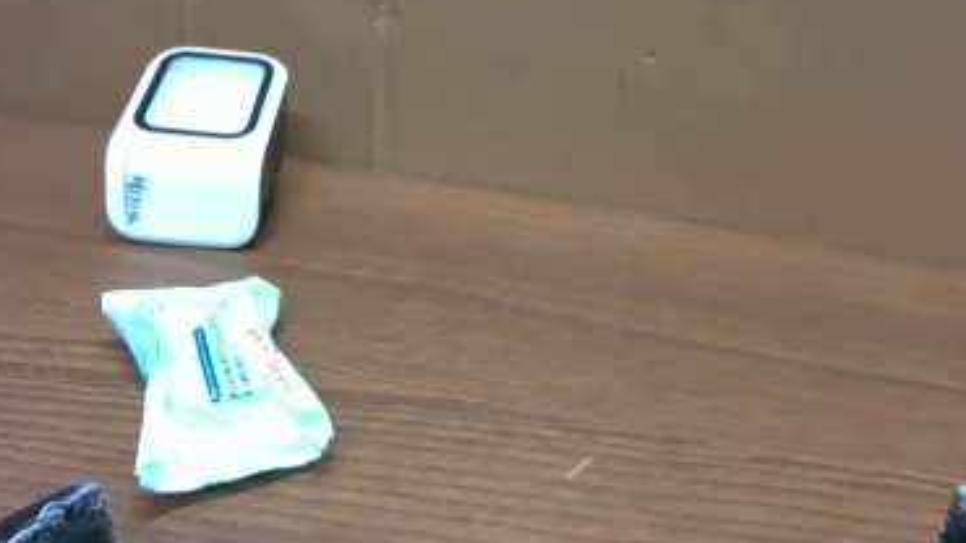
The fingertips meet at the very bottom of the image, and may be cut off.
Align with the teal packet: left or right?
left
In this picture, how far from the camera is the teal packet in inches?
13.1
